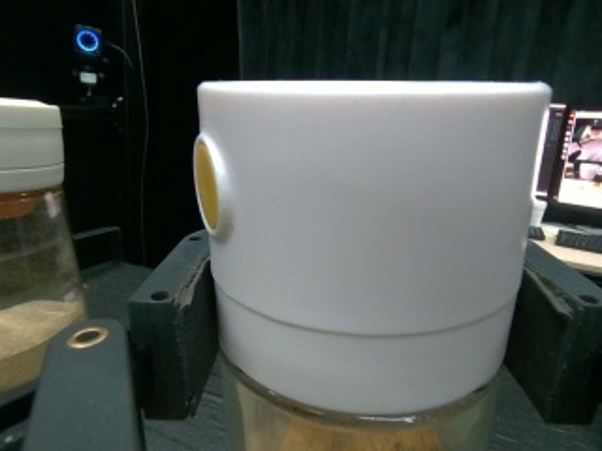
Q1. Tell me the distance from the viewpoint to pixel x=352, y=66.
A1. It's about 192.8 cm away.

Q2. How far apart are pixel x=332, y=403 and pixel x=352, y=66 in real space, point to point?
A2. That's roughly 203.6 cm.

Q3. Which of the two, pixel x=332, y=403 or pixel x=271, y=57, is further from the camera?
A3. Pixel x=271, y=57, it's more distant.

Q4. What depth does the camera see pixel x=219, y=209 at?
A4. The camera is 6.2 cm from pixel x=219, y=209.

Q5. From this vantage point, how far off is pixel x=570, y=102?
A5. About 151.6 cm from the camera.

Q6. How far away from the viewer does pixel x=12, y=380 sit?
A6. Pixel x=12, y=380 sits about 17.2 cm away.

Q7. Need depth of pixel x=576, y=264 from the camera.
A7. Somewhere near 108.3 cm.

